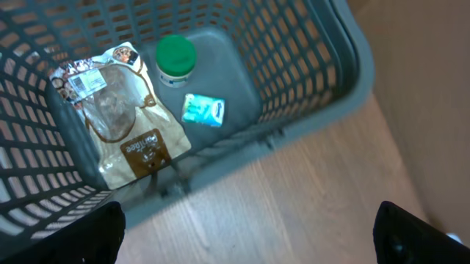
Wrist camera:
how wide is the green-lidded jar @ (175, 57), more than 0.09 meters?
no
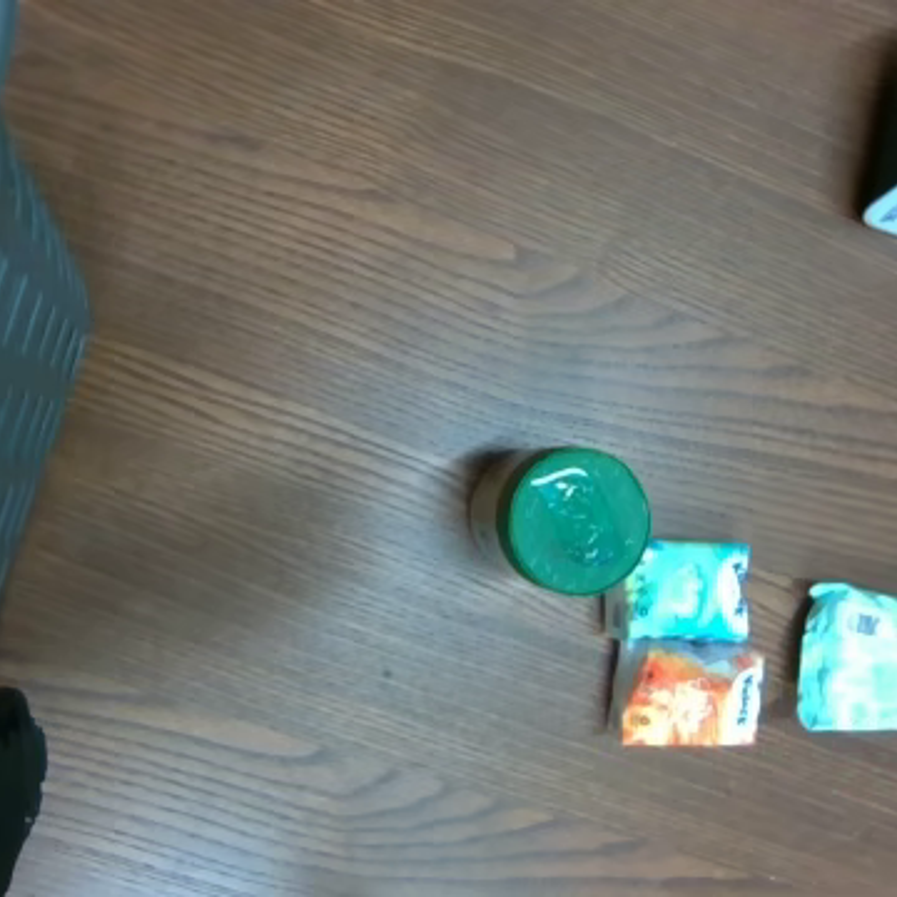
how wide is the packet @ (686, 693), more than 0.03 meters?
yes
